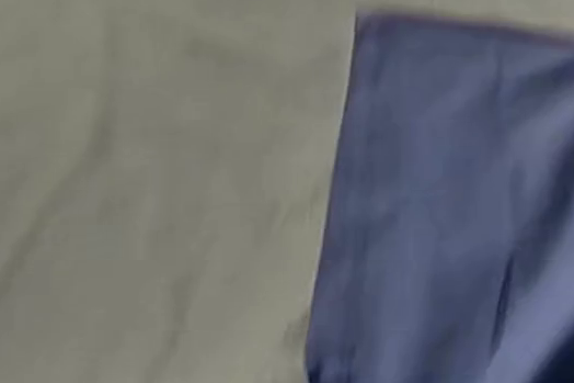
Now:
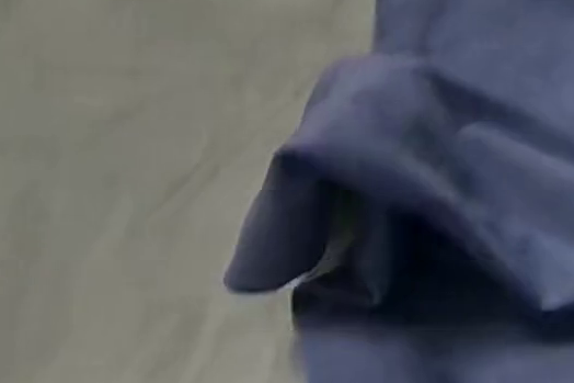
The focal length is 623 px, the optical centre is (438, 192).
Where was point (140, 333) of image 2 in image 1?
[249, 209]
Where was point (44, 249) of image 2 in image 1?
[187, 177]
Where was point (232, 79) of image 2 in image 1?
[279, 96]
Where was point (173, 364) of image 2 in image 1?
[268, 221]
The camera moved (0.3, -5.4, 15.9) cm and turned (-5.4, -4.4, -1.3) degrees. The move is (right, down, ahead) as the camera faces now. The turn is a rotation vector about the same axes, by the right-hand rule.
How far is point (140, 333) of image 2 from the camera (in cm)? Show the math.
In image 1: (249, 209)
Lens distortion: too large to triangulate
Depth by eye ~ 13.5 cm
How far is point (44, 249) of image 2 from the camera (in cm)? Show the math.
In image 1: (187, 177)
Lens distortion: too large to triangulate
Depth by eye ~ 14.7 cm
